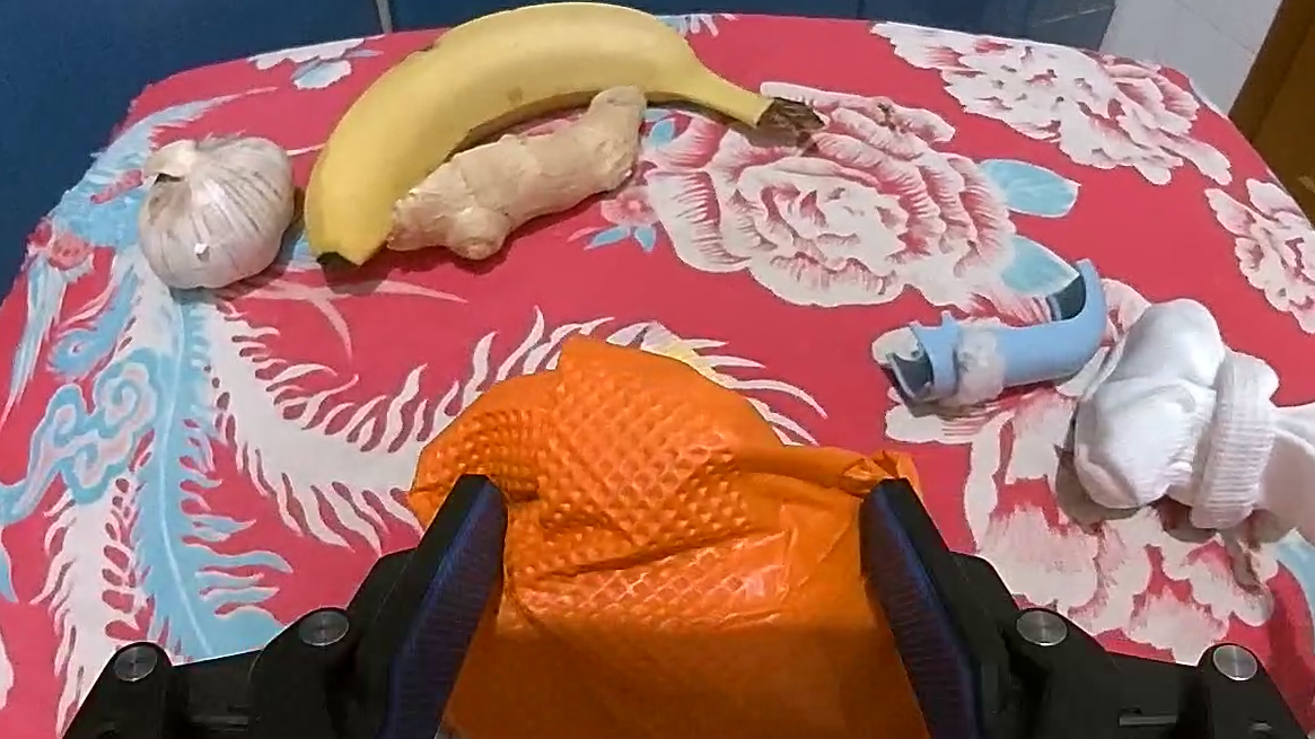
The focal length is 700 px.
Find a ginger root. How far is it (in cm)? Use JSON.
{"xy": [515, 192], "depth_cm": 18.6}
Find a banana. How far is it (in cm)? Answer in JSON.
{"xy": [505, 99], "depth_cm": 21.3}
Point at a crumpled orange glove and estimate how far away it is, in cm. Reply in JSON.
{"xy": [697, 608], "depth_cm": 9.6}
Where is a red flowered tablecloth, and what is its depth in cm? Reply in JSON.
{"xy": [818, 214], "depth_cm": 20.9}
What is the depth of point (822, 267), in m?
0.194
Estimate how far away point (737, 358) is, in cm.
17.3
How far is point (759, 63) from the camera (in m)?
0.264
